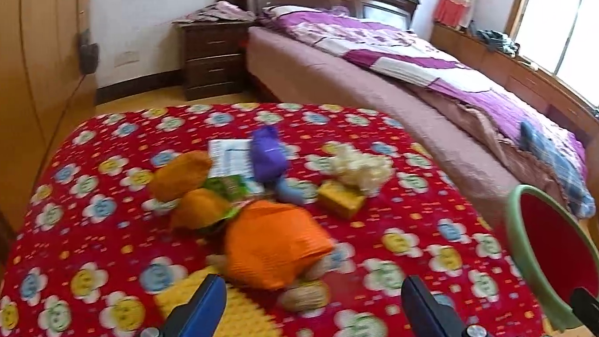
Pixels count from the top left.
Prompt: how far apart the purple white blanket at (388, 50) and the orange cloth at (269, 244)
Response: 1.582 m

